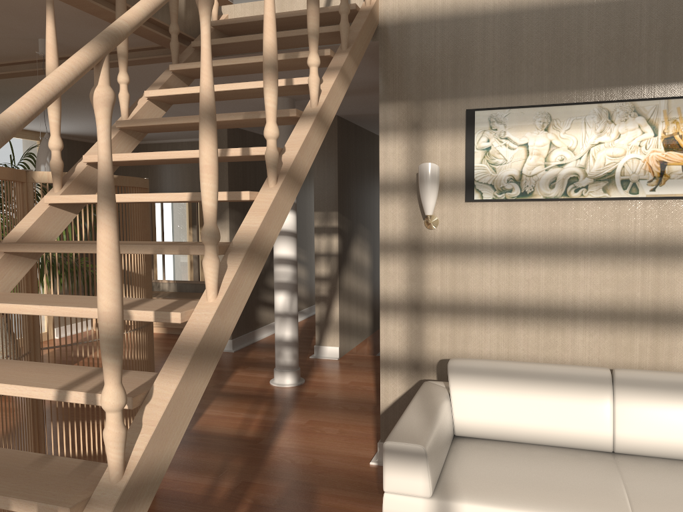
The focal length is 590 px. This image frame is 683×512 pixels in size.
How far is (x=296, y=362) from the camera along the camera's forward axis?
5.04 meters

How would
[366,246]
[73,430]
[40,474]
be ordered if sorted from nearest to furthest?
[40,474]
[73,430]
[366,246]

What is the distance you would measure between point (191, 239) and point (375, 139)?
104 inches

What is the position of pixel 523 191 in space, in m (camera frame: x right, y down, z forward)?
(0.95, -0.34, 3.08)

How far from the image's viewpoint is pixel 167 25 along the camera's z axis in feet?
10.5

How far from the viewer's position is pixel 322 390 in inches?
191

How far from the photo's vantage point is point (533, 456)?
2.54 m

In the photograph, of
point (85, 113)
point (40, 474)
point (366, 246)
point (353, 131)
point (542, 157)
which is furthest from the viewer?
point (366, 246)

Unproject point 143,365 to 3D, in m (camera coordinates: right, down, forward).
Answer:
(-1.04, 0.57, 3.11)

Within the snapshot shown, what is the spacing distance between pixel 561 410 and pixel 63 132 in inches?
245

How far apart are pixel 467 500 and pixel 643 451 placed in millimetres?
894

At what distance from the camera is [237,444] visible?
373 cm

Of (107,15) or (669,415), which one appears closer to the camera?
(669,415)

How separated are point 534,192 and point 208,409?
282cm

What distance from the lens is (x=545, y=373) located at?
8.90ft

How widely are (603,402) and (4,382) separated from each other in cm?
232

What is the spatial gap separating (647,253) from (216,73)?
2.36m

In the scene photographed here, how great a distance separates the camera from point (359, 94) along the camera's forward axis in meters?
4.74

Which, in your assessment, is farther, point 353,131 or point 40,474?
point 353,131

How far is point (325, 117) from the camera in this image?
96.8 inches

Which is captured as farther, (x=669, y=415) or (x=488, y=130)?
(x=488, y=130)

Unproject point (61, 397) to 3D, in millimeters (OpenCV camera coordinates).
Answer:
(-697, 351, 1473)

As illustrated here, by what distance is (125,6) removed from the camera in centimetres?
267
